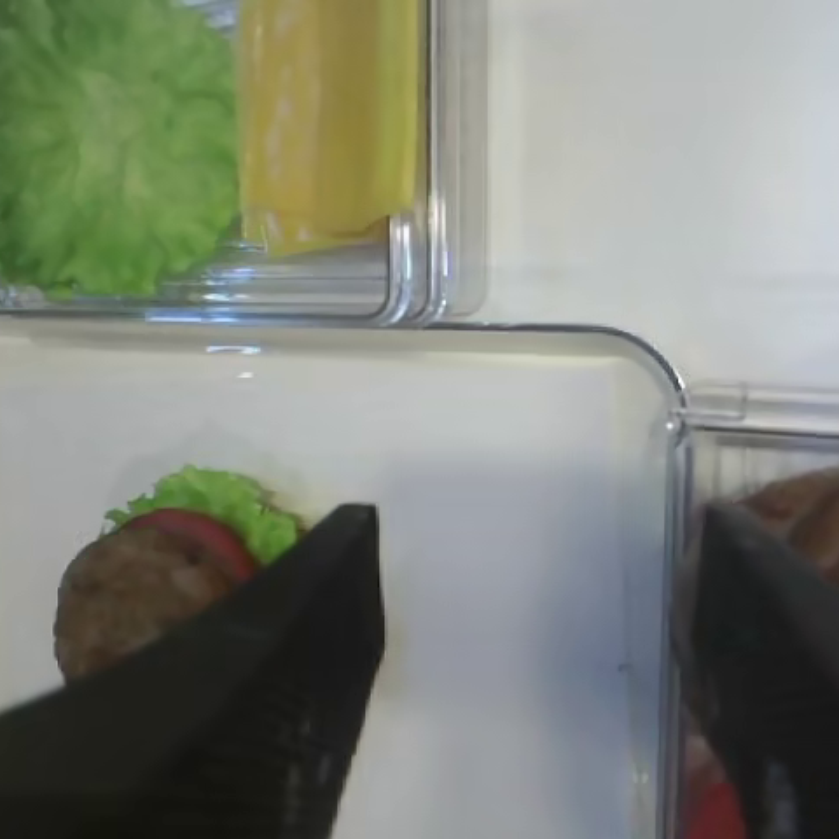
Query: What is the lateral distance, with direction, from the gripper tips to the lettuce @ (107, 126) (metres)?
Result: 0.162 m left.
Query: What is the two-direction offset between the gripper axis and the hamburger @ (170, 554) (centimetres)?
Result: 13.5 cm left, 9.7 cm down.
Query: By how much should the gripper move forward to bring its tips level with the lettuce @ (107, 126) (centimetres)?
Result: 24.2 cm.
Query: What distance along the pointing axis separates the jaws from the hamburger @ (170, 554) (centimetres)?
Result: 17.3 cm.
